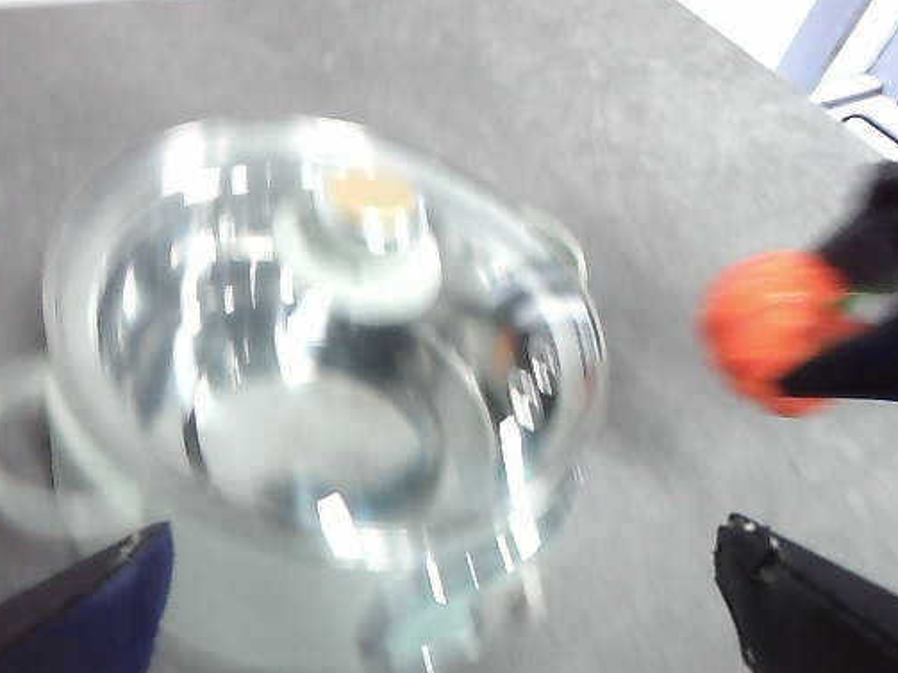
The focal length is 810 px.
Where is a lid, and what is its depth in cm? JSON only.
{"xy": [318, 397], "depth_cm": 48.9}
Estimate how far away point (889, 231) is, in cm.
35.1
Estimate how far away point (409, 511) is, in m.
0.454
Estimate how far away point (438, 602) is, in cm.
31.6
